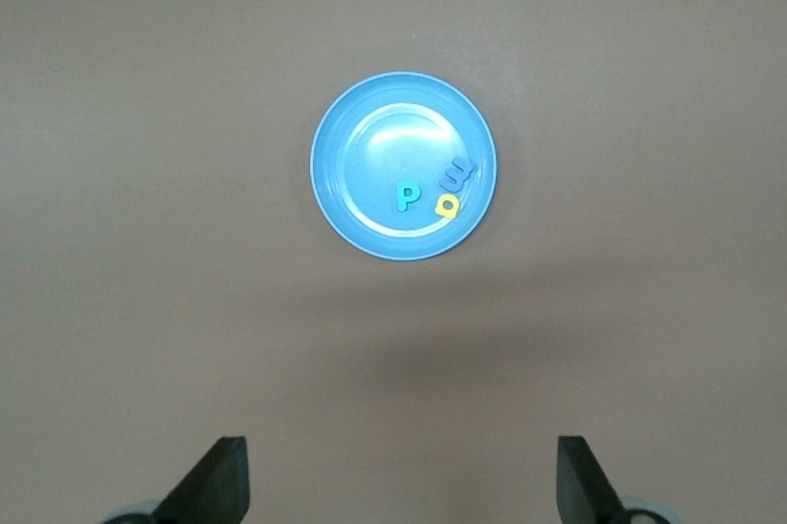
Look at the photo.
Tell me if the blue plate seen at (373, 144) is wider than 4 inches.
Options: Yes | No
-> Yes
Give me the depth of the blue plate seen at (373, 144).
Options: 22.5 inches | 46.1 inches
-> 22.5 inches
